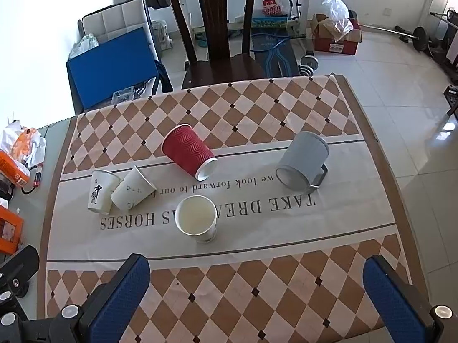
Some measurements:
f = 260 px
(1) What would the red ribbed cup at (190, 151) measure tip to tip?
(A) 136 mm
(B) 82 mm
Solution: A
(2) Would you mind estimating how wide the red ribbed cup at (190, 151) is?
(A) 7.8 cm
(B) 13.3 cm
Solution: A
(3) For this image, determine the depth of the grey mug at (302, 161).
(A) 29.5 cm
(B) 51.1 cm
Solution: B
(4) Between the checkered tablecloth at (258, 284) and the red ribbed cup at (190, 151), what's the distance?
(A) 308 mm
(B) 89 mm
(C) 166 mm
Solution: A
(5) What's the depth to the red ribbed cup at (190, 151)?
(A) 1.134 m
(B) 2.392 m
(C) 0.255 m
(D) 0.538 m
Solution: D
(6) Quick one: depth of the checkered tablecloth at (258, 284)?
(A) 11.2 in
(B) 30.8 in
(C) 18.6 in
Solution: C
